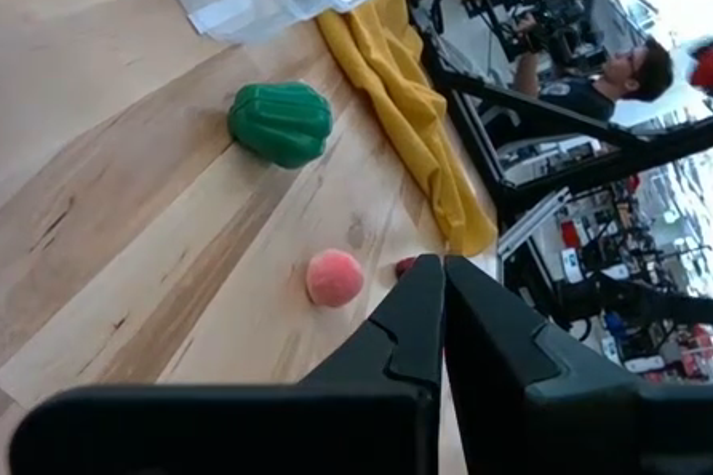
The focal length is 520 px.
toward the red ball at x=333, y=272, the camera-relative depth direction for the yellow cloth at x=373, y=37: closer
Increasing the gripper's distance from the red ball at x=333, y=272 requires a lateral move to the right.
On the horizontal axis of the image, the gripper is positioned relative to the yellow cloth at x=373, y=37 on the right.
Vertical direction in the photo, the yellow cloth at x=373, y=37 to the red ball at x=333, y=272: down.
